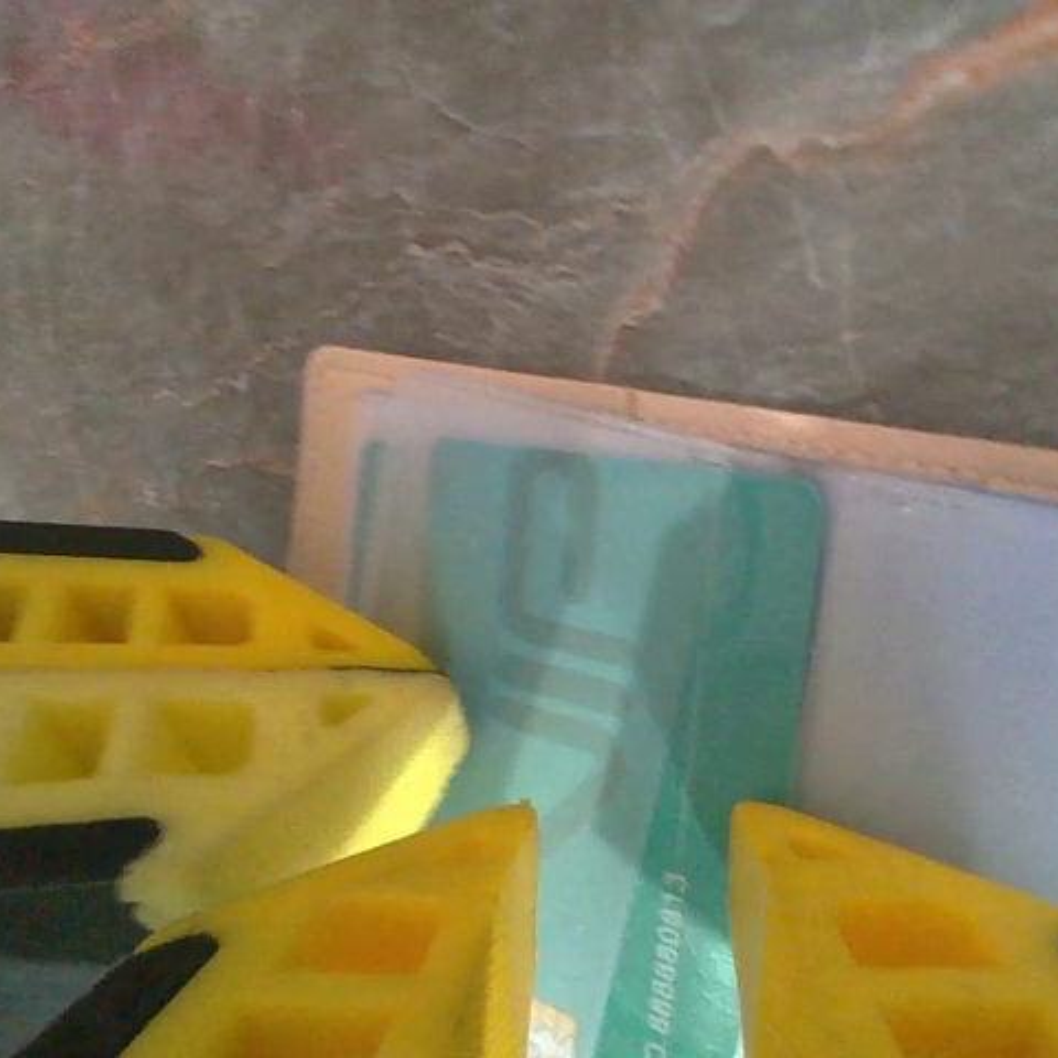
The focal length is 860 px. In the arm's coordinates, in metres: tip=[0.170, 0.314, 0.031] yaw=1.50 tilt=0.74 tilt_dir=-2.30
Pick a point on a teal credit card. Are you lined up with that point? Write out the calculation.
Teal credit card: at (622, 605)
Spot straight below the gripper: (694, 814)
Offset right in the image ~ -0.011 m
Offset up in the image ~ 0.024 m
Image right, in the arm's axes = (cos(yaw), sin(yaw)) = (cos(1.50), sin(1.50)) = (0.071, 0.997)
Image up, in the arm's axes = (-sin(yaw), cos(yaw)) = (-0.997, 0.071)
Move = offset right * image right + offset up * image up = -0.011 * (0.071, 0.997) + 0.024 * (-0.997, 0.071) = (-0.025, -0.009) m
Target = tip + move = (0.170, 0.314) + (-0.025, -0.009) = (0.145, 0.305) m
Length of the move = sqrt((-0.025)**2 + (-0.009)**2) = 0.027 m
Lined up (within 0.02 m)? 0.027 >= 0.02, so no
